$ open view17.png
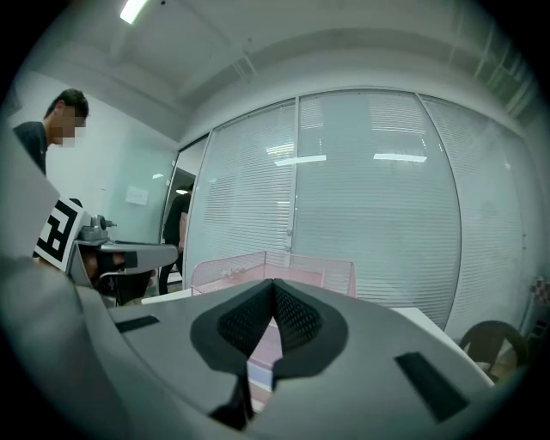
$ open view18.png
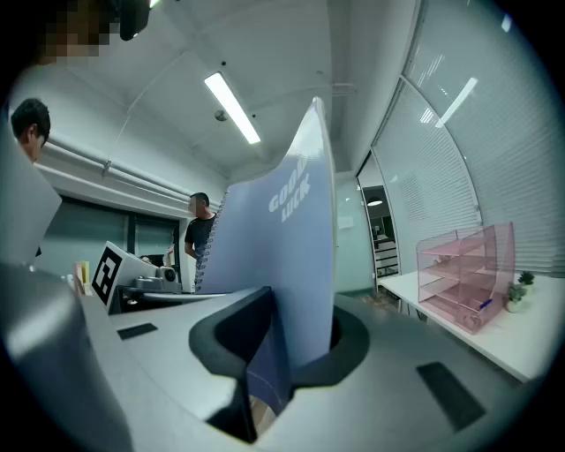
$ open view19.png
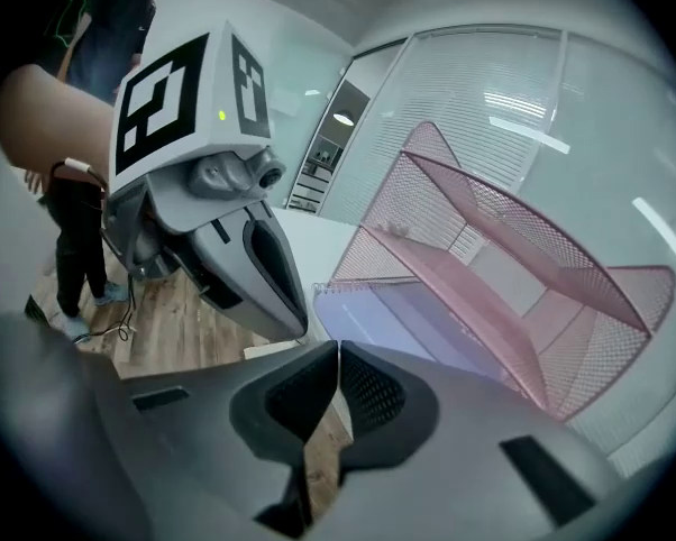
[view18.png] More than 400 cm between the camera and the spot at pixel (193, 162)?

nope

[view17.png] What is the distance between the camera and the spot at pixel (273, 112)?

100.8 cm

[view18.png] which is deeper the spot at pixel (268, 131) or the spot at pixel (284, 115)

the spot at pixel (268, 131)

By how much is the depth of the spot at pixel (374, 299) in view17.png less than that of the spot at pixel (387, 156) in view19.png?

31.6 cm

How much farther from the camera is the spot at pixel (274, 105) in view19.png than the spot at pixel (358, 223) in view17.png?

57.5 cm

